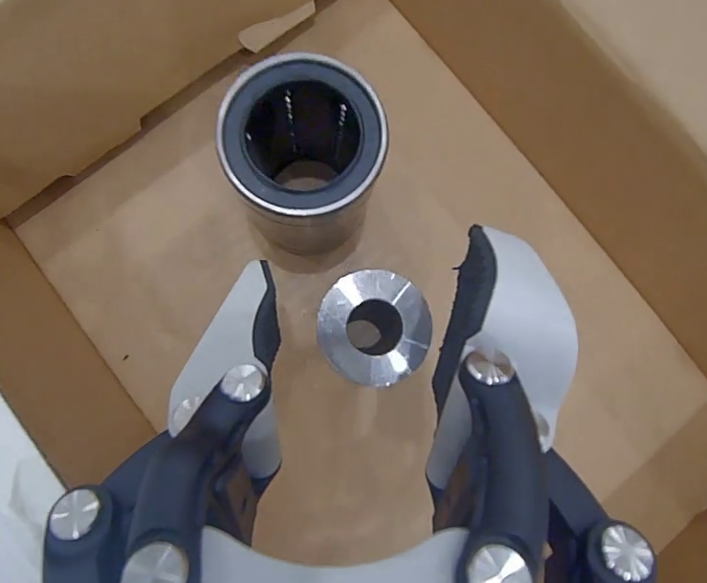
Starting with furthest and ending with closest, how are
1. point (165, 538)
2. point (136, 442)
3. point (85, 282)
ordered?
point (85, 282) → point (136, 442) → point (165, 538)

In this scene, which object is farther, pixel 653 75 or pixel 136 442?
pixel 136 442

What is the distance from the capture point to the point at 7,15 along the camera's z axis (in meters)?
0.14

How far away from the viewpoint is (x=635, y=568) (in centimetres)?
6.8

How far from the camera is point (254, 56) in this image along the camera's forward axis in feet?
0.66

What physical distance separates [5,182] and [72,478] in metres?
0.12

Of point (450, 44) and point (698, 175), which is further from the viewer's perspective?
point (450, 44)

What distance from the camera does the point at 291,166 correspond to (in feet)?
0.62

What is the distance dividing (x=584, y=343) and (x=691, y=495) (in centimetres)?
8.2

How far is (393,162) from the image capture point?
20.3 cm

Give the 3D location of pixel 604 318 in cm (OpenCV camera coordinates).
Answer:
(11.0, 1.3, 20.3)

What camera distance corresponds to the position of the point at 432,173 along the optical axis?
0.668 feet

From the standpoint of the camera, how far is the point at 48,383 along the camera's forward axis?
0.15m

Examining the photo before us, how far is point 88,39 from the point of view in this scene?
15.6 cm

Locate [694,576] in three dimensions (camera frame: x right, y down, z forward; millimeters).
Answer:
(133, 113, 176)

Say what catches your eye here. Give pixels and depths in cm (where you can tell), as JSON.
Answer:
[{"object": "dark linear bearing", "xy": [300, 147], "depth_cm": 17.1}, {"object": "small silver bushing", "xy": [376, 325]}]

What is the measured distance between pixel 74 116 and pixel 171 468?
0.16 m

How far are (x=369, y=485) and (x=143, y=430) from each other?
0.10m
